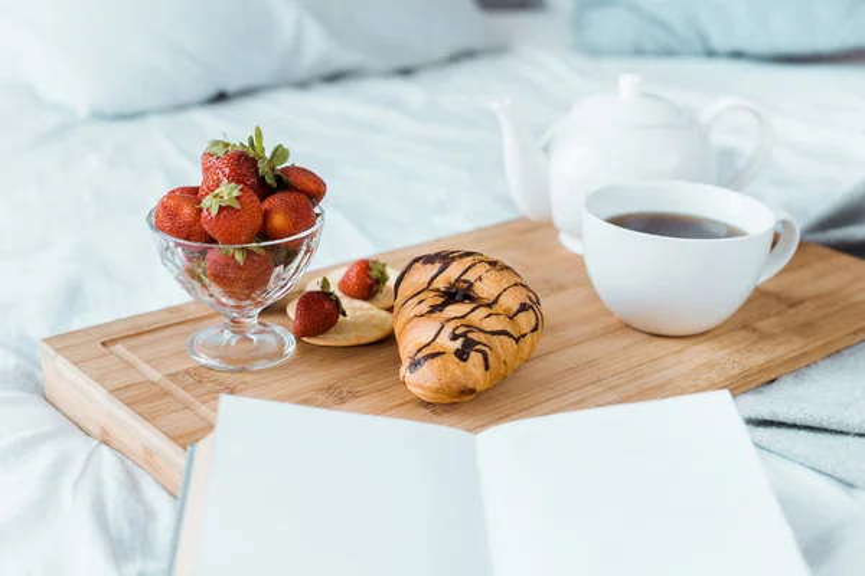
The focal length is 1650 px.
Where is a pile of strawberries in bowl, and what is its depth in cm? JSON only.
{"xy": [240, 245], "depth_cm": 97.0}
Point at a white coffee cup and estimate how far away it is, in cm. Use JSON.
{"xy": [678, 262], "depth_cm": 105.8}
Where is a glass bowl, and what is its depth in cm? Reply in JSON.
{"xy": [240, 293], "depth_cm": 100.6}
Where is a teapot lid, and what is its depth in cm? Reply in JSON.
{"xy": [630, 105], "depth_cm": 120.9}
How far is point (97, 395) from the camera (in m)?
1.001
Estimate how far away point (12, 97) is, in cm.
161.3
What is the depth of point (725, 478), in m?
0.876
